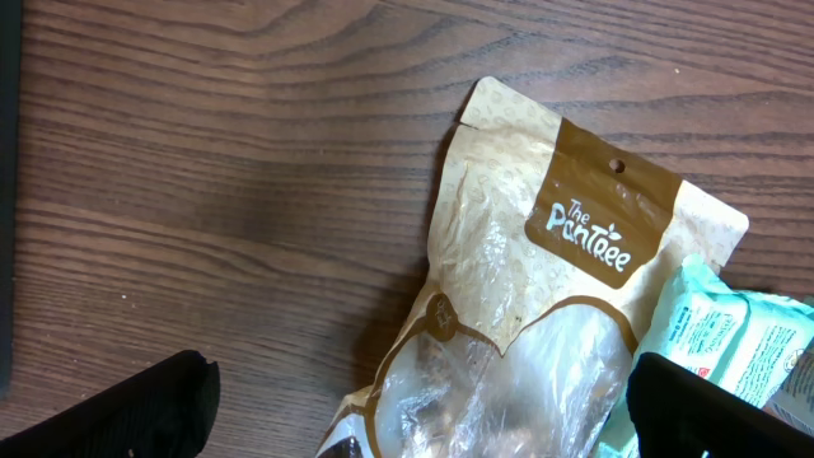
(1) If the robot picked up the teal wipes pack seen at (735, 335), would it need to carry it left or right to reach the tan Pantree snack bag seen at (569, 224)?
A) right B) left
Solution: B)
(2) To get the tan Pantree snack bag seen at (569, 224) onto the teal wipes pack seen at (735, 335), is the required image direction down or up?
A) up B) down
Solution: B)
